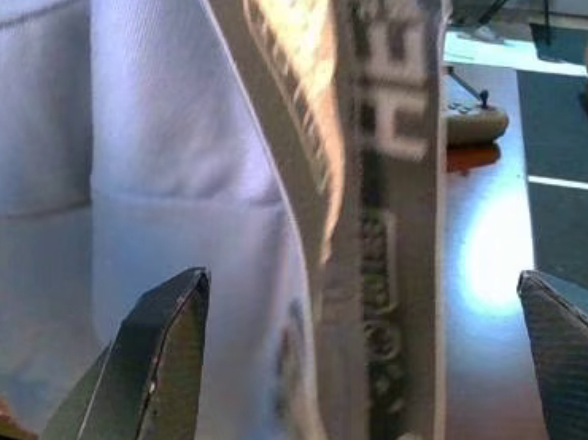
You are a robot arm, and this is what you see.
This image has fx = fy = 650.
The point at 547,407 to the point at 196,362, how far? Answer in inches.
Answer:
2.2 in or so.
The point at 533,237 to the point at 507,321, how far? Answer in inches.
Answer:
4.2 in or so.
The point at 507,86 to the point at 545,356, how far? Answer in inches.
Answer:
27.5 in or so.
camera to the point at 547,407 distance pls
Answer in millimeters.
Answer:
Looks like 102 mm.
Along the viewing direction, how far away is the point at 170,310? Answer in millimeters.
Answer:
About 92 mm.
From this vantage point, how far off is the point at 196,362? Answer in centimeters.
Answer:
10.0 cm or so.
